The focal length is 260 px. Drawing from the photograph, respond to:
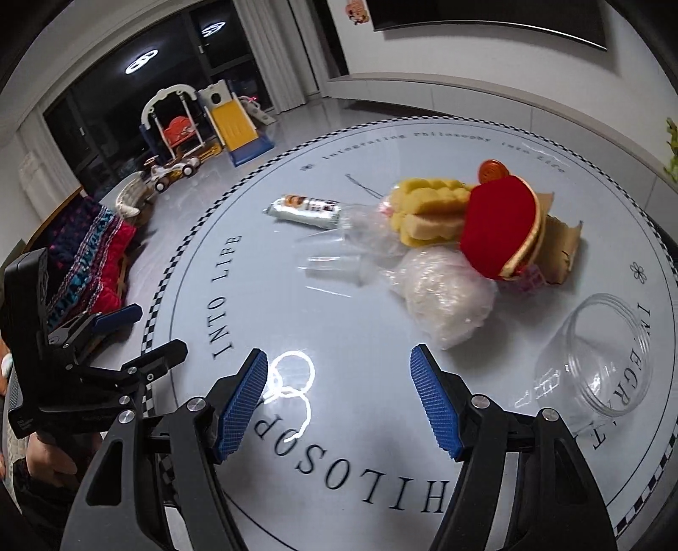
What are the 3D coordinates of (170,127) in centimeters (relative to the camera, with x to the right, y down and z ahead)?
(-193.0, -181.3, 209.9)

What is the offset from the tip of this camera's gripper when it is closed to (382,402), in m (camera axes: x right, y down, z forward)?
(0.029, 0.045, 0.040)

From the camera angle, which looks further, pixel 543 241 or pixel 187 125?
pixel 187 125

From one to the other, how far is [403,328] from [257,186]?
382 mm

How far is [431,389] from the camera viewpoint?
8.9 cm

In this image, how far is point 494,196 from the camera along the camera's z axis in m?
0.158

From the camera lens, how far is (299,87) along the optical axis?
110.43 inches

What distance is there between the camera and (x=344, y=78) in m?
1.855

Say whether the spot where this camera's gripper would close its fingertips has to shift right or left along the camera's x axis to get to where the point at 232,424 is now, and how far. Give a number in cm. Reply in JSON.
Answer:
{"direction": "left", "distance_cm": 3.6}

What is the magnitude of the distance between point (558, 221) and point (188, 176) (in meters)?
2.931

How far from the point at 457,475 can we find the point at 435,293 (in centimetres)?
12.3

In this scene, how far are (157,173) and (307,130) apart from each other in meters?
1.653

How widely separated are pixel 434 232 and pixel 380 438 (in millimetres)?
154

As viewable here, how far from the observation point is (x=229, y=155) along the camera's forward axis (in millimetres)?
2206

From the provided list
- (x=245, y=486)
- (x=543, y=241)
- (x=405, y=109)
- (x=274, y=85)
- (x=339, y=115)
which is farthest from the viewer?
(x=274, y=85)

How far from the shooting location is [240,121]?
82.62 inches

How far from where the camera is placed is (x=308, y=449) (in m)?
0.158

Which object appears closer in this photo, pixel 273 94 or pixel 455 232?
pixel 455 232

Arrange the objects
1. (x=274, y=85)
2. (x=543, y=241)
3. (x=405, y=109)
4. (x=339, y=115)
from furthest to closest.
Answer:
(x=274, y=85)
(x=339, y=115)
(x=405, y=109)
(x=543, y=241)

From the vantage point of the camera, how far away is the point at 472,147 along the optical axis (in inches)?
14.44

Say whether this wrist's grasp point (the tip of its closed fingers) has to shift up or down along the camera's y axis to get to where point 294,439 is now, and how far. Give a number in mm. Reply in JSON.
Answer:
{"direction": "down", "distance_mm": 75}

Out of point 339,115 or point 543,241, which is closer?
point 543,241

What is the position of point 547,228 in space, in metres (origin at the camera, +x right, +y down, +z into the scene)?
(0.233, -0.064, 0.217)

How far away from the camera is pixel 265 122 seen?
2.569 m

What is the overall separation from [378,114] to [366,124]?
1816mm

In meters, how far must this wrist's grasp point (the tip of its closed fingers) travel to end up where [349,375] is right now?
0.067

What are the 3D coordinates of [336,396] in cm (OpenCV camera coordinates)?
(-0.2, 8.1, 18.0)
